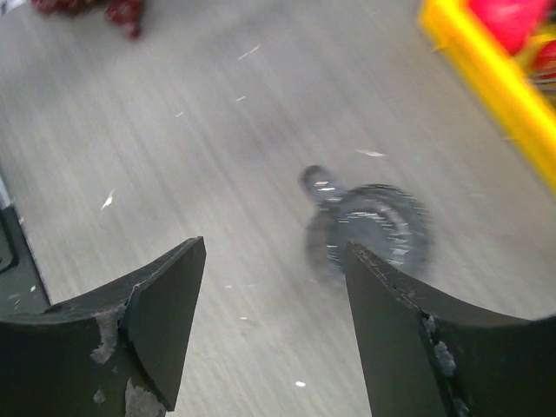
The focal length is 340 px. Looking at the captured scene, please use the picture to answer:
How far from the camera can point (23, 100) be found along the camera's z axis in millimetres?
416

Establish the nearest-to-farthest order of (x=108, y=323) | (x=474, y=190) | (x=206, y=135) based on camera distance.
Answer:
1. (x=108, y=323)
2. (x=474, y=190)
3. (x=206, y=135)

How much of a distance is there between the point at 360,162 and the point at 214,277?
0.632ft

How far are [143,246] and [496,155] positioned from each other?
379mm

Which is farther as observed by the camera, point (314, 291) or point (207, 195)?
point (207, 195)

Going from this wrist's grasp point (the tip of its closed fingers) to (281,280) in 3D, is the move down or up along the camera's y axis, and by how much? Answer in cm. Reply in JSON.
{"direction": "down", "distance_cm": 5.4}

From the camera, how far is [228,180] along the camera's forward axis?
0.37 meters

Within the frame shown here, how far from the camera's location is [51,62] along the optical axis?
42.4 cm

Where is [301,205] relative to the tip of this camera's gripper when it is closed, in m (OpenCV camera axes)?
(0.026, -0.021, 0.204)

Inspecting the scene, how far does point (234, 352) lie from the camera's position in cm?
32.8

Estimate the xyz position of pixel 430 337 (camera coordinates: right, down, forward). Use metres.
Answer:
(0.030, 0.026, 0.067)

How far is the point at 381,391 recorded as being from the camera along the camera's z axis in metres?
0.10

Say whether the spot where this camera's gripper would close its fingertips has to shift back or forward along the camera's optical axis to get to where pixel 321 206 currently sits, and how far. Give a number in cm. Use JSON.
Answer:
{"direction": "forward", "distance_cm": 20.2}

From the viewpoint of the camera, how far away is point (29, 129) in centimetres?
40.6

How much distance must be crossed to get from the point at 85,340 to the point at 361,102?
0.36m

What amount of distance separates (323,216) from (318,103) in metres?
0.13

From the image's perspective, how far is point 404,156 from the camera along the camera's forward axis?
354mm

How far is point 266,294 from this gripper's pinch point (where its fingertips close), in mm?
200

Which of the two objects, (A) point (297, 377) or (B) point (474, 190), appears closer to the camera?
(A) point (297, 377)

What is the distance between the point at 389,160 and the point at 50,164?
1.257ft

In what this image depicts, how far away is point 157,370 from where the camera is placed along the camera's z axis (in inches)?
3.79

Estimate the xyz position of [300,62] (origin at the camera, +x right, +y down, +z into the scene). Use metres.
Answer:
(0.024, -0.167, 0.390)

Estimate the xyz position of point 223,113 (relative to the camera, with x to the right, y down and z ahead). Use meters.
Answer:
(-0.063, -0.107, 0.385)

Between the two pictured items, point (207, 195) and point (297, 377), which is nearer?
point (297, 377)

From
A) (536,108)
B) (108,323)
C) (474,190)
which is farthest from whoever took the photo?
(474,190)

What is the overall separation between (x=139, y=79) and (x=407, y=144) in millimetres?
320

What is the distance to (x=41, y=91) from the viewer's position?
0.42m
